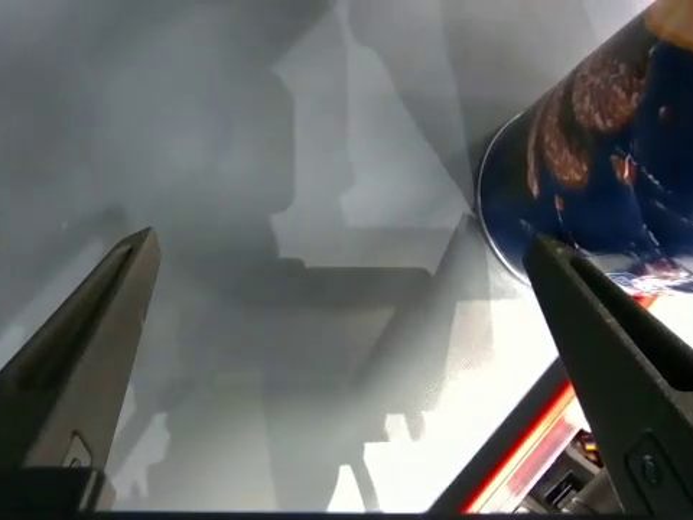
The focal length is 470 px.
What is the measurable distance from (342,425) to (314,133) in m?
0.10

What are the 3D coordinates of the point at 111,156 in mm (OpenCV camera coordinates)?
(-81, -35, 156)

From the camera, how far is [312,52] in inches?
6.56

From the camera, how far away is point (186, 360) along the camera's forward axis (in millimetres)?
150

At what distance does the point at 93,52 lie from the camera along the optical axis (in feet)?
0.53

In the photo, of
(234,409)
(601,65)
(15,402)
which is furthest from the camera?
(234,409)

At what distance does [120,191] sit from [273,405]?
0.290ft

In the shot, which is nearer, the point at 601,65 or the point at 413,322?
the point at 601,65

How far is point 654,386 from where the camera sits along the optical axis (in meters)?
0.08

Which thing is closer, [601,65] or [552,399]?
[601,65]

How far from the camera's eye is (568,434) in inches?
6.33

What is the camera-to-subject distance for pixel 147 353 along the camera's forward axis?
15.0 centimetres

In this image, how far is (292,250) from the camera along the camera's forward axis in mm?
158

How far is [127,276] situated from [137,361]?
6.0 cm

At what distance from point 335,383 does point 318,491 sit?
3.4 centimetres

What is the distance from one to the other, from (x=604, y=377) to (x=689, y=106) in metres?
0.05

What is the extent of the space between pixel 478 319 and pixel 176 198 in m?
0.11

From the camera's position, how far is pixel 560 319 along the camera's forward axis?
0.378 feet

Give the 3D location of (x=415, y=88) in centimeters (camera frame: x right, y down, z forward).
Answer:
(2.3, -6.0, 16.8)

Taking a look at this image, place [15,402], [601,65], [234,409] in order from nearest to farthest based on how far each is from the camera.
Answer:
[15,402] → [601,65] → [234,409]

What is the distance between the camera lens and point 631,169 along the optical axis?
3.93 inches

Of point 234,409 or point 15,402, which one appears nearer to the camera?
point 15,402

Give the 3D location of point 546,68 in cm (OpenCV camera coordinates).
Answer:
(6.9, -6.7, 17.2)
